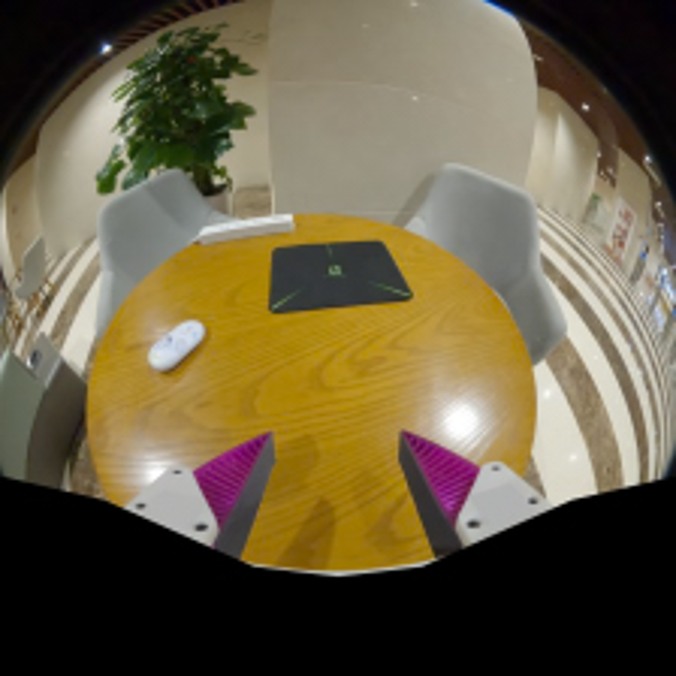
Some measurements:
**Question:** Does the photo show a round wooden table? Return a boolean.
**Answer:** True

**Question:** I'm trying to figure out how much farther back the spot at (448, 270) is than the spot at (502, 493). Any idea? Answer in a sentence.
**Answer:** The range offset of the spot at (448, 270) beyond the spot at (502, 493) is 442 mm.

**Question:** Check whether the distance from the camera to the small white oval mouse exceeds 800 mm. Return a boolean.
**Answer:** False

